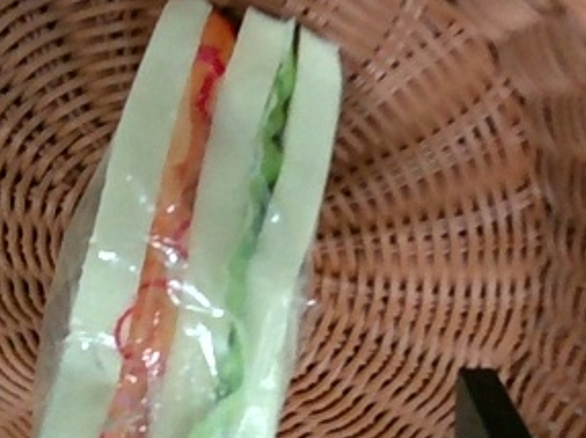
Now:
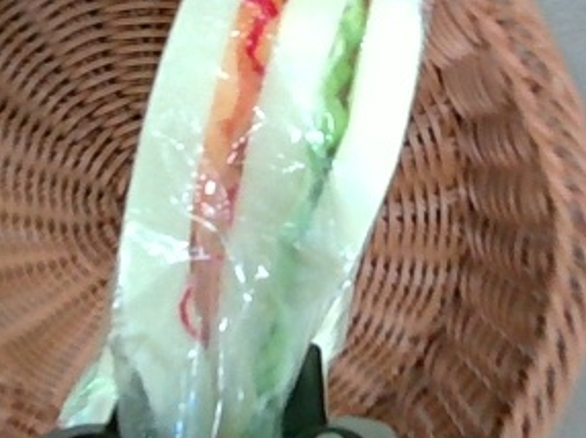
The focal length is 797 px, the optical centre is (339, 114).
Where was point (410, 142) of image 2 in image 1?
[466, 138]
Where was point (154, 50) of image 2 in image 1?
[131, 64]
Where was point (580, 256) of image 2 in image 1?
out of view
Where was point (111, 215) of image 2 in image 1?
hidden
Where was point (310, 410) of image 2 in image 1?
on the gripper
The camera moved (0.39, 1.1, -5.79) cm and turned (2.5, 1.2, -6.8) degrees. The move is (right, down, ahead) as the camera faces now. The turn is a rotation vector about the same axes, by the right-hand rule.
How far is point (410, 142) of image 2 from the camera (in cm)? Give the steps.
Same point in image 1: (466, 138)
Lens distortion: small
With the camera's turn undone = (466, 138) rotated by (-2.5, -1.2, 6.8) degrees = (444, 187)
Disparity in y = 187 - 142 = 45 px
Pixels from centre = 187 - 114 = 73 px
Depth = (focal length × move down - pixels from centre × move ahead) / disparity = (797 × 1.1 - 73 × (-5.79)) / 45 = (876.7 - (-422.67)) / 45 = 1299.37 / 45 = 28.9 cm
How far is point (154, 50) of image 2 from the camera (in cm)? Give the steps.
Same point in image 1: (131, 64)
Lens distortion: small
With the camera's turn undone = (131, 64) rotated by (-2.5, -1.2, 6.8) degrees = (119, 73)
Disparity in x = 119 - 154 = -35 px
Pixels from centre = 119 - 339 = -220 px
Depth = (focal length × move right - pixels from centre × move ahead) / disparity = (797 × 0.39 - (-220) × (-5.79)) / (-35) = (310.83 - 1273.8) / (-35) = -962.97 / (-35) = 27.5 cm
